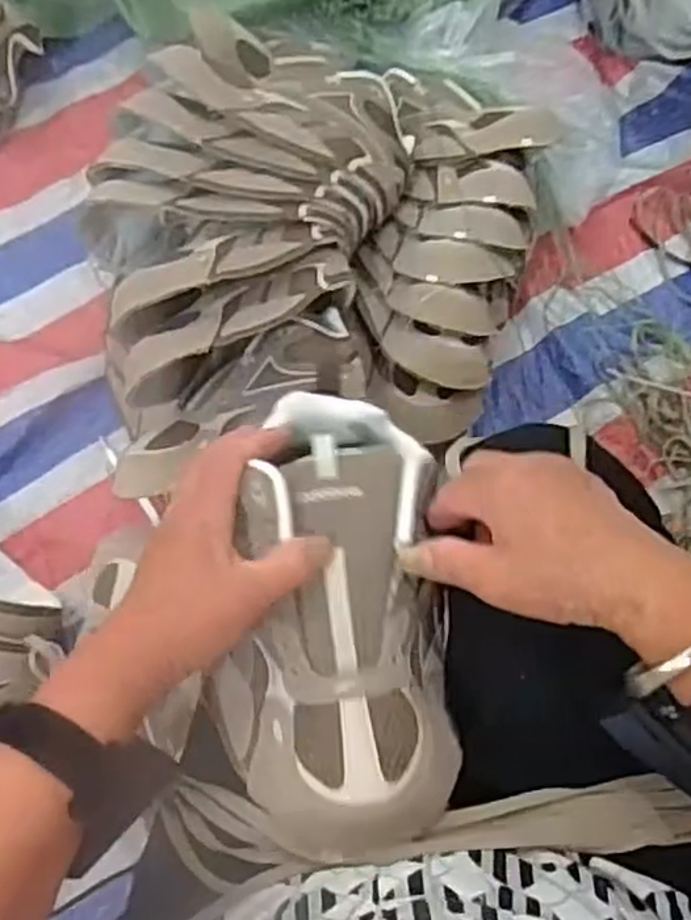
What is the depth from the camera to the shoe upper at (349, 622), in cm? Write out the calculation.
Edge pixels: (352, 400), (349, 850)
Physical span across the line of sight ≈ 23.2 cm
Span in the image = √((352 - 349)² + (850 - 400)²) = 450 px
Focal length ≈ 850 px
Distance = focal length · physical span / span in the image = 850 · 23.2 / 450 = 43.8 cm
